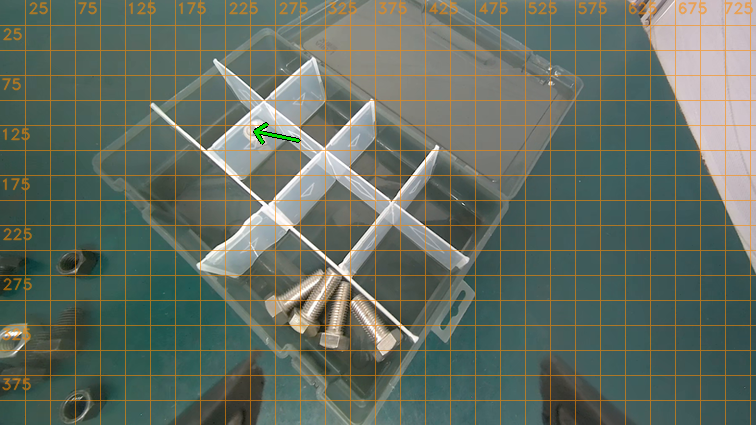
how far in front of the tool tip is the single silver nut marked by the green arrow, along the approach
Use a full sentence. The along-axis distance from the fingertips to the single silver nut marked by the green arrow works out to 214 millimetres.
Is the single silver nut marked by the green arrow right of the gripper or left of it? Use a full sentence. Aligning the TCP with the single silver nut marked by the green arrow requires a shift to the left.
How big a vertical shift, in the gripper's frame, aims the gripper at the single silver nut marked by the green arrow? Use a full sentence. In the tool frame, the up-or-down offset from the tool line to the single silver nut marked by the green arrow is 30 millimetres up.
